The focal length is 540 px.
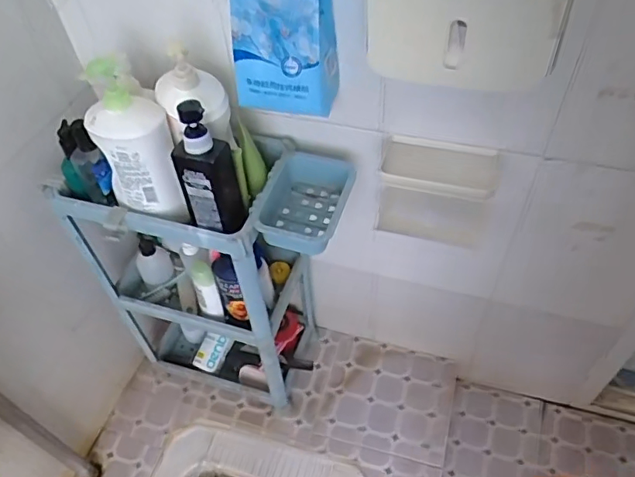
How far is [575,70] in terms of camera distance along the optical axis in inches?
27.42

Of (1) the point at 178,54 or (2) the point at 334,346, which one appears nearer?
(1) the point at 178,54

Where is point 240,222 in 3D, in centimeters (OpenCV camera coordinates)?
(-12.0, -2.5, 83.5)

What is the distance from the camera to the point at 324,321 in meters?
1.393

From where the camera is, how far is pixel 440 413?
4.185 feet

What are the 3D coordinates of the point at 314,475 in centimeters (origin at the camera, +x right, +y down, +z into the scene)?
(-0.8, 53.2, 120.3)

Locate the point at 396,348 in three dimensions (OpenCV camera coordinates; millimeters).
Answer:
(203, 283, 1382)

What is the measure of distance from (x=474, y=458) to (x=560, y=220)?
27.32 inches

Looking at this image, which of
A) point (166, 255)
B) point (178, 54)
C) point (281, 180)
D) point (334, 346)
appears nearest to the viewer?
point (178, 54)

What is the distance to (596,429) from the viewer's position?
133.8 cm

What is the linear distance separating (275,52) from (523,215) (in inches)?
19.40

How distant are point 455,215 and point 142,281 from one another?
2.178ft

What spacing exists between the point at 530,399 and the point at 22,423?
1163 mm

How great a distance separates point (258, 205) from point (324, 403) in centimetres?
67.1

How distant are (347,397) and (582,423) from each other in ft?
1.975

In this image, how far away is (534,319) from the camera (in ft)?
3.794

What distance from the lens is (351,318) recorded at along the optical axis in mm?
1349

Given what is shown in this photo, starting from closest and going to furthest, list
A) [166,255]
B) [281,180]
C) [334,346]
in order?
1. [281,180]
2. [166,255]
3. [334,346]

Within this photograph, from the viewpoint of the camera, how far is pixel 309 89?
75.0 centimetres

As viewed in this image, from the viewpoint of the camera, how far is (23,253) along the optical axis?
0.941m

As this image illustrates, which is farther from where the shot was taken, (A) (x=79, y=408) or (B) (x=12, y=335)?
(A) (x=79, y=408)

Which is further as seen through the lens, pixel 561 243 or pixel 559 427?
pixel 559 427

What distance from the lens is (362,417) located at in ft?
4.185
